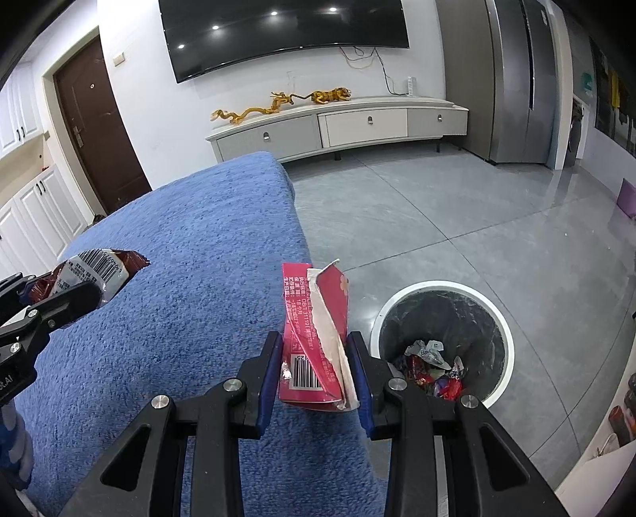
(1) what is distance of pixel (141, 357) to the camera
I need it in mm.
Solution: 152
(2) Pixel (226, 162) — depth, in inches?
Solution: 16.3
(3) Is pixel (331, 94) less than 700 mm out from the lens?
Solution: No
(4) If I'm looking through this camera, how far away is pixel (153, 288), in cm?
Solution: 20.5
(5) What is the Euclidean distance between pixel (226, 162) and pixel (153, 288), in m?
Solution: 0.313
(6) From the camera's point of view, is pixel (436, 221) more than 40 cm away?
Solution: Yes
